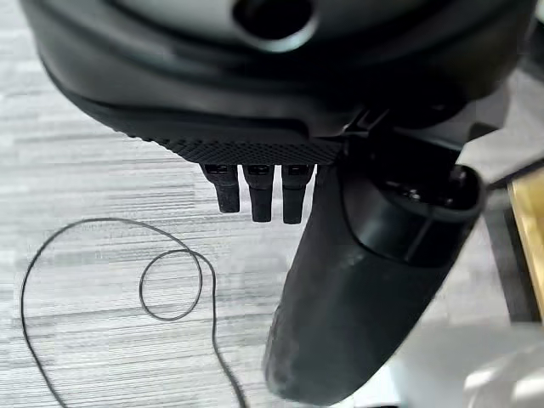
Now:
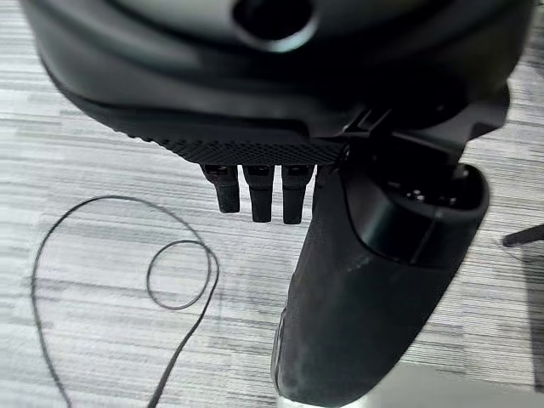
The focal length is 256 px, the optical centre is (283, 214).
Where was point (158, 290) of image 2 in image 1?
[154, 304]
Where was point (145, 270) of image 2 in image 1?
[137, 288]
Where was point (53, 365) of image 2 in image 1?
[63, 399]
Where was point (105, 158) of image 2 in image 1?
[71, 183]
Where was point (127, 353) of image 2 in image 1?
[135, 371]
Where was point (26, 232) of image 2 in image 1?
[5, 273]
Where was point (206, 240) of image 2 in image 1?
[192, 247]
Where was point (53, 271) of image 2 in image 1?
[42, 307]
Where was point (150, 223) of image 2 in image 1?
[132, 241]
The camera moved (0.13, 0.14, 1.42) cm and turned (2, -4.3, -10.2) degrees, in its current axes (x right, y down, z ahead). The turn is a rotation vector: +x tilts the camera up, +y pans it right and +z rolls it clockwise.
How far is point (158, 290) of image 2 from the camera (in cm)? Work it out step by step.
Match in image 1: (154, 304)
Lens distortion: small
Corrected for the turn = (154, 304) rotated by (-2, 4.3, 10.2) degrees = (162, 289)
Disparity in x = 162 - 158 = 4 px, too small to triangulate
Estimated depth: about 52.2 cm
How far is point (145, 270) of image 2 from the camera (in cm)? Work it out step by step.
Match in image 1: (137, 288)
Lens distortion: small
Corrected for the turn = (137, 288) rotated by (-2, 4.3, 10.2) degrees = (149, 270)
Disparity in x = 149 - 145 = 4 px, too small to triangulate
Estimated depth: about 53.0 cm
